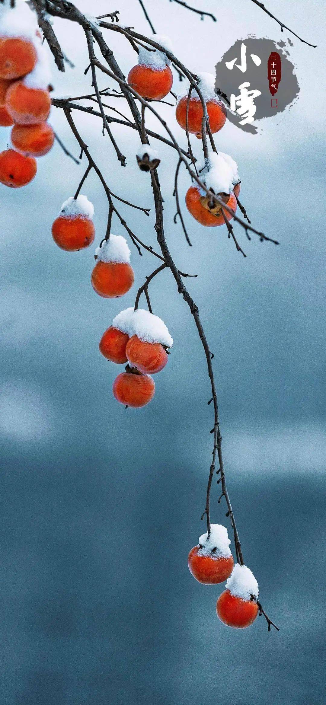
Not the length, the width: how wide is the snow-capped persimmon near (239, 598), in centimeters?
4.4
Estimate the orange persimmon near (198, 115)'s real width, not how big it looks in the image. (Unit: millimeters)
56
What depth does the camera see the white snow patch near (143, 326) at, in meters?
1.059
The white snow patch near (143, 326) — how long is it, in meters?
0.069
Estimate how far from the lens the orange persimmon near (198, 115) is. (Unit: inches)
40.5
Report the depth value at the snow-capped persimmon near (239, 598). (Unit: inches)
42.8
